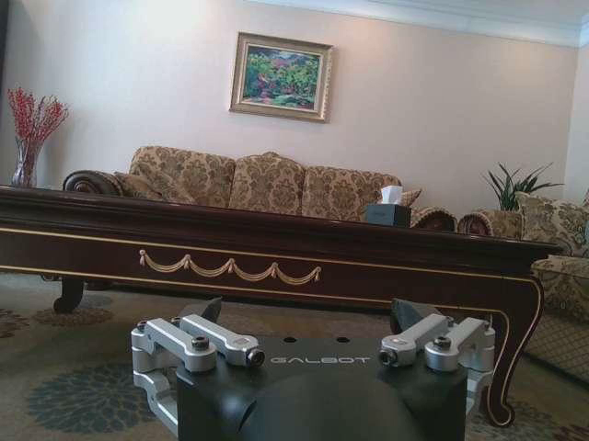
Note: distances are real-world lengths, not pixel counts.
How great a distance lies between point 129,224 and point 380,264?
629mm

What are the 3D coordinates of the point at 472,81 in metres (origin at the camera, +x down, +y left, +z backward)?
(-1.230, -1.578, -3.061)

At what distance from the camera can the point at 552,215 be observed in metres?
1.70

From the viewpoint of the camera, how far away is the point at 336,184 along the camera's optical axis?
8.748ft

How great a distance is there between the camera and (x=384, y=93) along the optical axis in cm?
301.1

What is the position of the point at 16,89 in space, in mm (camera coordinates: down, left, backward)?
(-1062, 2152, -2808)

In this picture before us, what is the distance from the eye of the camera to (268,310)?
1.95 meters

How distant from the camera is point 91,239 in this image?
87.0 cm

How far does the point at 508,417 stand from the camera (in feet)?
3.13

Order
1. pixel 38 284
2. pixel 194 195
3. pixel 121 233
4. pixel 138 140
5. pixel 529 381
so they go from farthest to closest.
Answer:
pixel 138 140 → pixel 194 195 → pixel 38 284 → pixel 529 381 → pixel 121 233

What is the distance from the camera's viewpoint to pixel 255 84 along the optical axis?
2934mm

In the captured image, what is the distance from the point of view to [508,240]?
0.91 m

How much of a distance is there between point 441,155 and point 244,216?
2656mm

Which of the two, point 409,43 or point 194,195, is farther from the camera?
point 409,43

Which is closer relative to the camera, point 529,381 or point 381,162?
point 529,381

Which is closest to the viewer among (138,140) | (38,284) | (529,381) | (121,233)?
(121,233)

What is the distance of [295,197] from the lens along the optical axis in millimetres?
2668

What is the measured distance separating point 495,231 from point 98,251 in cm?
170.2

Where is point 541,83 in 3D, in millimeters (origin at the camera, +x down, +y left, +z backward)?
(-1234, -2207, -3103)

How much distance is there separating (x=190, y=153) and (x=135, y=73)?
2.889 feet

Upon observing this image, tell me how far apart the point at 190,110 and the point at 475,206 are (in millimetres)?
2493

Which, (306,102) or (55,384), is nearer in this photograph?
(55,384)

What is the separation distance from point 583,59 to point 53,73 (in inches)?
174.40
